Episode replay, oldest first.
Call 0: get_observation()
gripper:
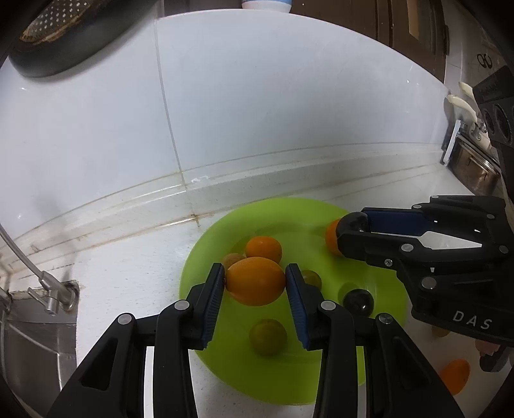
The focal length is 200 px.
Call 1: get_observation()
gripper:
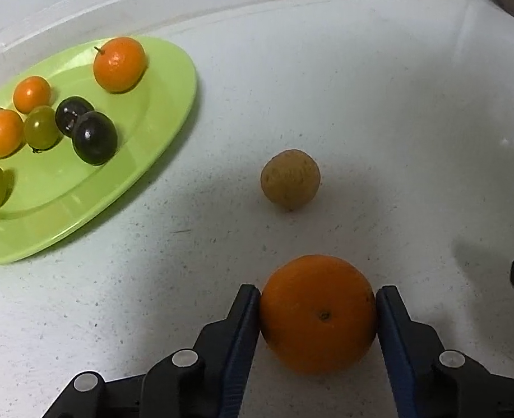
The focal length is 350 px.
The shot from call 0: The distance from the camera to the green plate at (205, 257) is 186 mm.
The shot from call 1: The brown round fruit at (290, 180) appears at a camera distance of 150 mm.
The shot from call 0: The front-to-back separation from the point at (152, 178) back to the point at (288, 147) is 33 mm.
